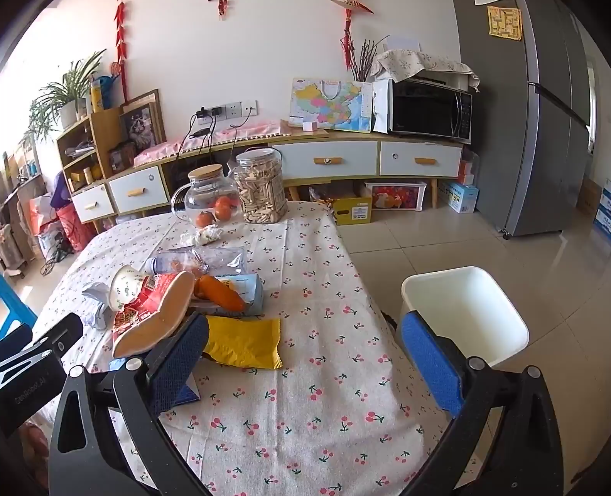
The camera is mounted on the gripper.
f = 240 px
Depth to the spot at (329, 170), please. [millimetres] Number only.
1034
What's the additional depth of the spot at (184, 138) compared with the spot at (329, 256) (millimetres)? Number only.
518
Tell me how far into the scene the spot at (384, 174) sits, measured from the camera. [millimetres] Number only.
1053
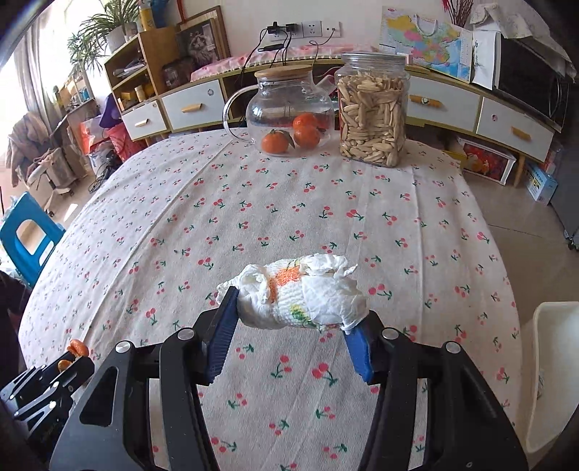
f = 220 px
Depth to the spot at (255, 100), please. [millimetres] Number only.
283
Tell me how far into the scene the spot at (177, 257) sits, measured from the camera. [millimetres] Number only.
212
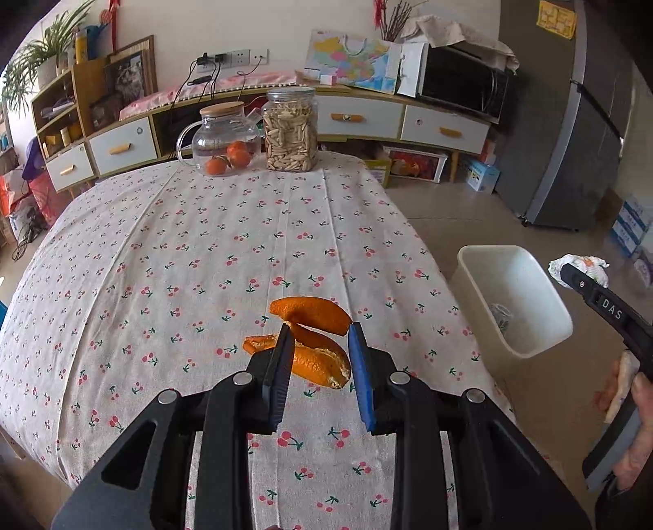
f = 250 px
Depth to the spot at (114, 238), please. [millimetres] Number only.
288
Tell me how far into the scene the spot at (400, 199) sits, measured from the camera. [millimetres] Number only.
984
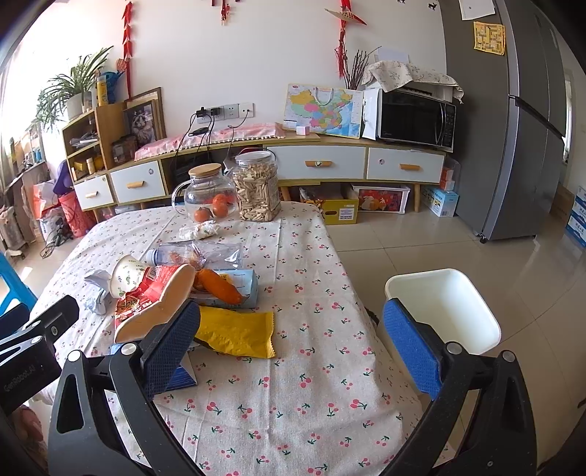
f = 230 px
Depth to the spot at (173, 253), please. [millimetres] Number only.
338
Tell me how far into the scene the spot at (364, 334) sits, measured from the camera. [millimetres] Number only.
275
